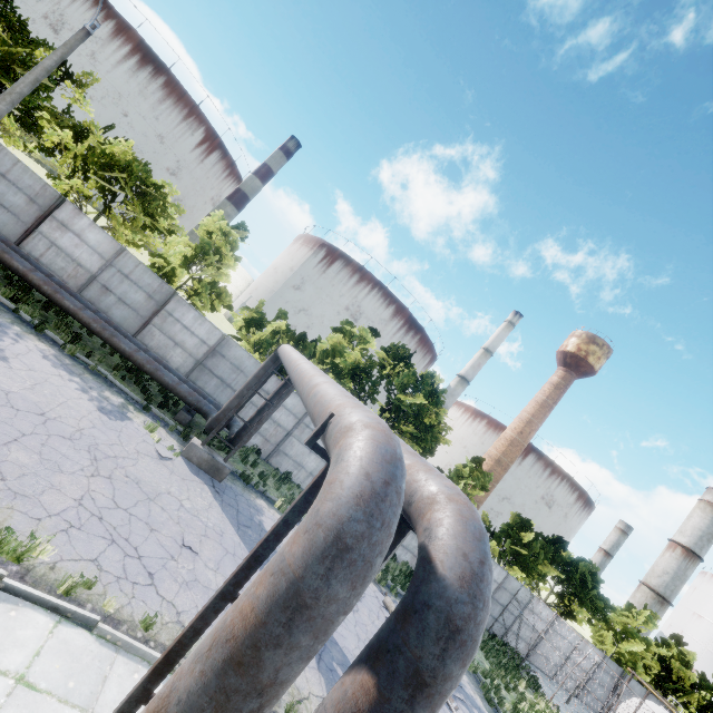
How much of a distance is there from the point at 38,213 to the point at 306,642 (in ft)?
66.3

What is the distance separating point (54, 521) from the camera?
6.66 metres

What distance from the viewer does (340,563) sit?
2080mm

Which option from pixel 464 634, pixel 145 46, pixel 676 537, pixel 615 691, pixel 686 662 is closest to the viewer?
pixel 464 634

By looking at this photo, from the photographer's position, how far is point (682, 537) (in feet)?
240

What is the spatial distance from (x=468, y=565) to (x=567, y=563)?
36038 mm

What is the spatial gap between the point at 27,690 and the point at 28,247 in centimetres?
1718

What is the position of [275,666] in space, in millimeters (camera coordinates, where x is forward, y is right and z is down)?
(1994, -452, 1736)

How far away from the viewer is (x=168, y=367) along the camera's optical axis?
1535cm

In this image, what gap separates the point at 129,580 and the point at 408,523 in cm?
635

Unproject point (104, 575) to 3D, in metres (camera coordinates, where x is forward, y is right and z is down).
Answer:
(6.51, -4.61, 4.00)

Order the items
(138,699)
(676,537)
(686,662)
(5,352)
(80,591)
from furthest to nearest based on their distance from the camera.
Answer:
1. (676,537)
2. (686,662)
3. (5,352)
4. (80,591)
5. (138,699)

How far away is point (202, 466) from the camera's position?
12680mm

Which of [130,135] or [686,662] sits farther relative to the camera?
[130,135]

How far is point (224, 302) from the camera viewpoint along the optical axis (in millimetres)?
20031

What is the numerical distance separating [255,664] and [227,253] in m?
20.8

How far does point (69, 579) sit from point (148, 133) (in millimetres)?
91944

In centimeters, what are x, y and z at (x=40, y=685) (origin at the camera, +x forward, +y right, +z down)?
(457, -405, 422)

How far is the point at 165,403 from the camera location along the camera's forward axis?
48.8 ft

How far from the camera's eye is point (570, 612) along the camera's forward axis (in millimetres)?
28719

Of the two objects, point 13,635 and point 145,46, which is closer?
point 13,635

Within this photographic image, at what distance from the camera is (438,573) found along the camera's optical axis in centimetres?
258

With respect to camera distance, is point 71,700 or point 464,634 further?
point 71,700
